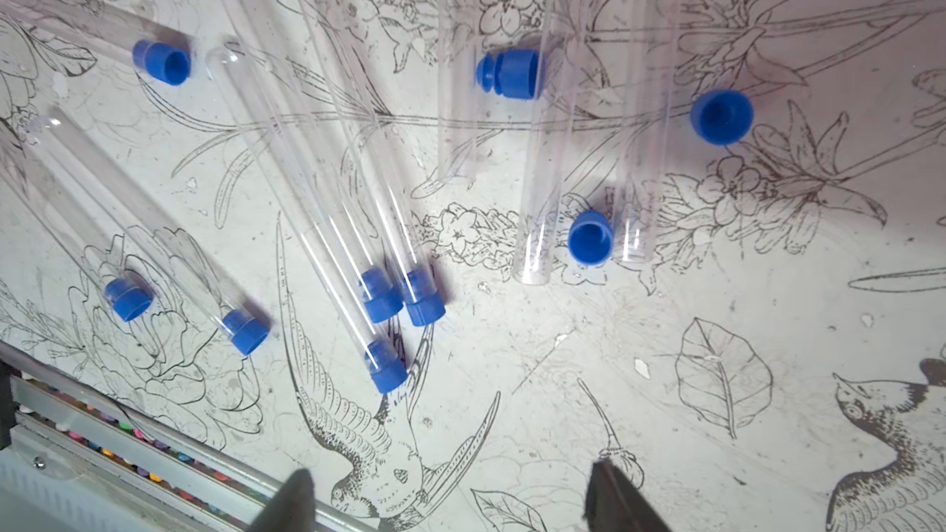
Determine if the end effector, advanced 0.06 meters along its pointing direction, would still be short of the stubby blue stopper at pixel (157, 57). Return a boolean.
True
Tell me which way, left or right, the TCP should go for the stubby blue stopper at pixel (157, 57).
Left.
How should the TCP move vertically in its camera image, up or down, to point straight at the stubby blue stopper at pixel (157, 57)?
Up.
